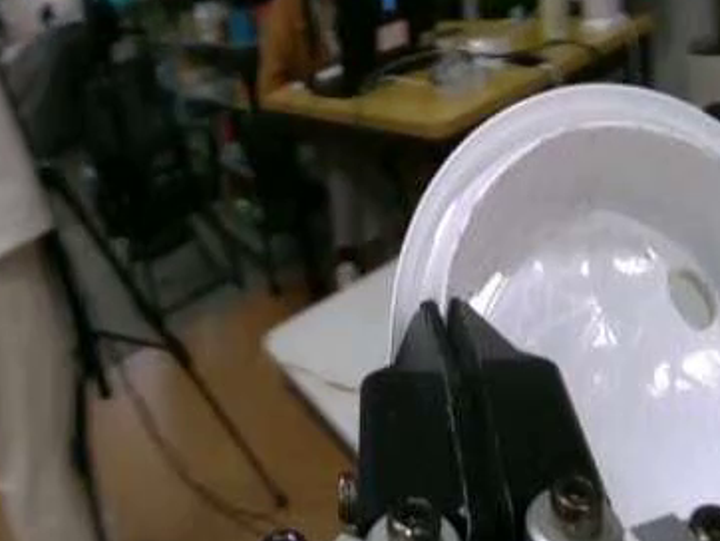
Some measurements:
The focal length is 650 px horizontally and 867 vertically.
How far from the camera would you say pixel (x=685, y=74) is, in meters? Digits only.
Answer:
2.41
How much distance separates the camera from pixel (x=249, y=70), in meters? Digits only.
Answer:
2.99
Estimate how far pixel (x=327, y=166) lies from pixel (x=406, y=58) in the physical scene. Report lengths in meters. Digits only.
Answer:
0.52
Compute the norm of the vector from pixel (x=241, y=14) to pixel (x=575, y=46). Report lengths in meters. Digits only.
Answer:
1.89
